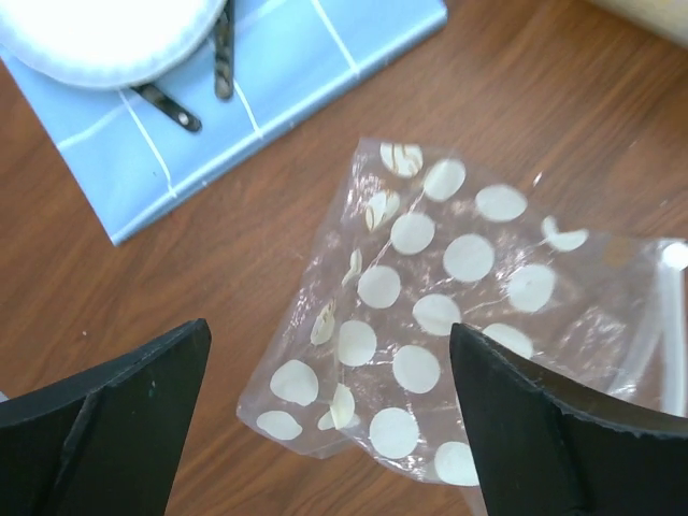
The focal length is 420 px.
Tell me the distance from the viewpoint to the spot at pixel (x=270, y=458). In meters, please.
0.346
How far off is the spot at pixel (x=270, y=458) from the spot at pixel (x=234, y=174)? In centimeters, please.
23.3
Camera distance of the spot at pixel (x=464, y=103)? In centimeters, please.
30.1
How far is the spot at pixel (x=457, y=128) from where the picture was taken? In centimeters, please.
30.3
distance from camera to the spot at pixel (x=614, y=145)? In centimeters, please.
29.3
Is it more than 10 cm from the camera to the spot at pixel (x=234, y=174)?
yes
